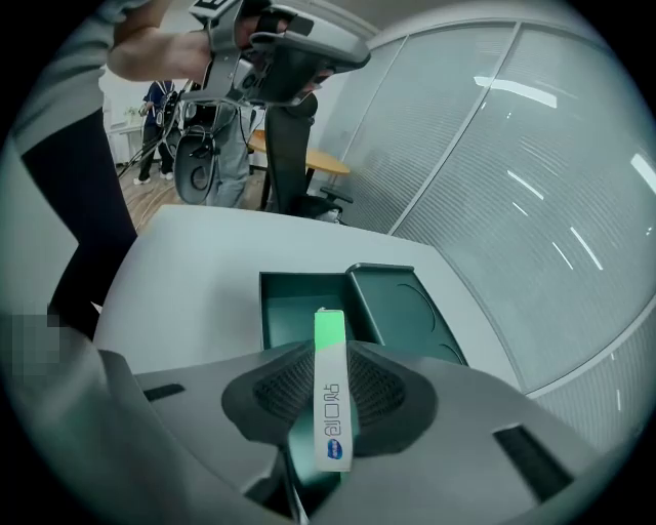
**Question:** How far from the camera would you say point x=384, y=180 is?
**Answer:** 107.2 cm

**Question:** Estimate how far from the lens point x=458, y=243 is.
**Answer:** 61.9 cm

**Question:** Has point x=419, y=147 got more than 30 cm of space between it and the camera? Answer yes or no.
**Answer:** Yes

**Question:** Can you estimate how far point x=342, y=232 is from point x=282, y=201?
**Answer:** 40.8 cm

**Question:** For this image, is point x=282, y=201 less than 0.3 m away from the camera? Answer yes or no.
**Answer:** No

